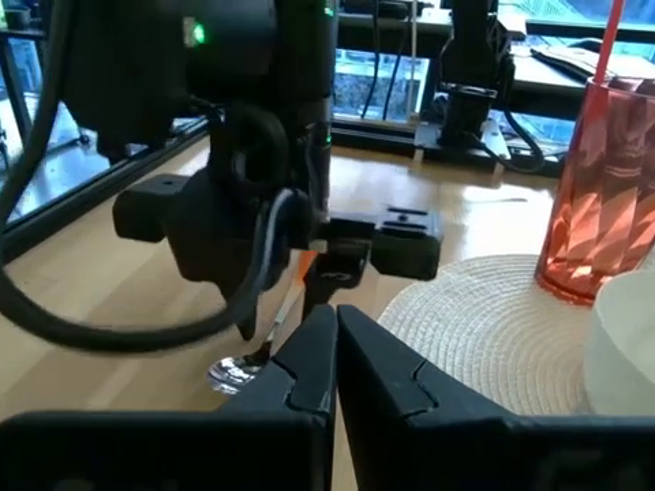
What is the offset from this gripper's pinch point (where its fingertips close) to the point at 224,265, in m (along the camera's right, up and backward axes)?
(-0.047, 0.011, -0.083)

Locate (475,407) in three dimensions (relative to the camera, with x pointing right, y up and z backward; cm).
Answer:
(2.0, -2.2, -6.1)

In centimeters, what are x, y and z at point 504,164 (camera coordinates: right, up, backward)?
(22.5, 10.4, -58.7)

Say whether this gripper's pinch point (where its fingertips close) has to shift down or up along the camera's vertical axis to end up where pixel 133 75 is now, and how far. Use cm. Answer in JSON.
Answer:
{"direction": "up", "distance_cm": 7.7}

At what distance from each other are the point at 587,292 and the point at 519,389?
12.4cm

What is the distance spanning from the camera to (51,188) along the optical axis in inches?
89.15

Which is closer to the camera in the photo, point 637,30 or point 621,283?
point 621,283

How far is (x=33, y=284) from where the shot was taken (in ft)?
1.029

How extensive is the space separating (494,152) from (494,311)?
1.051 ft

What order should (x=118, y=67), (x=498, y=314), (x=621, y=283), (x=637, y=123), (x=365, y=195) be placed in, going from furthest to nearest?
(x=365, y=195) > (x=498, y=314) > (x=637, y=123) > (x=621, y=283) > (x=118, y=67)

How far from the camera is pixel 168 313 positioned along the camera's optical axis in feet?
0.994

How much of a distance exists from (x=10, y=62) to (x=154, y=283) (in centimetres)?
285.5

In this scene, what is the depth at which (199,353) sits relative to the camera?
0.899 ft

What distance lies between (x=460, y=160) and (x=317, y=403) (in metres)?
0.590

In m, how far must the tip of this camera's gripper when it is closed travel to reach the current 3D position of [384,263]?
0.116

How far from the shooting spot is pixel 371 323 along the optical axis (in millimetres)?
93

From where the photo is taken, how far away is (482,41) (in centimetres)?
50.9

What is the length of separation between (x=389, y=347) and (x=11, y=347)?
282 millimetres

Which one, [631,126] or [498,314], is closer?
[631,126]

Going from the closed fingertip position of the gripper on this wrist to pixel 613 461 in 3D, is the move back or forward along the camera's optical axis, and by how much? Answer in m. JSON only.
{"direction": "back", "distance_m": 0.073}

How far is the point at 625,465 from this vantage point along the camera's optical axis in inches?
1.44

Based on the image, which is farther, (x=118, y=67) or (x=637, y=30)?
(x=637, y=30)

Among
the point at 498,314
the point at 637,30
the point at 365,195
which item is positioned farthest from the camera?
the point at 637,30

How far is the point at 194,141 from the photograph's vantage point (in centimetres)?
60.8

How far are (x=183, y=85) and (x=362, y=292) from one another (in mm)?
229

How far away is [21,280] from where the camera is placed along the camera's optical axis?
0.315 m

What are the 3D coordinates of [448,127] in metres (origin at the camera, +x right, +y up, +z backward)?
(0.163, 0.161, -0.618)
